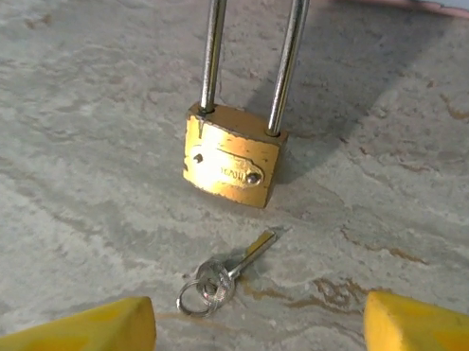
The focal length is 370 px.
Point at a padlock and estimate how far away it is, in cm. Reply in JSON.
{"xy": [234, 149], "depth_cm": 10.6}
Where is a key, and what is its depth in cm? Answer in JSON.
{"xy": [213, 282], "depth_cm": 13.0}
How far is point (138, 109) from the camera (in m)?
0.134
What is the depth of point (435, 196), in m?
0.114
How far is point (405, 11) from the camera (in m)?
0.112
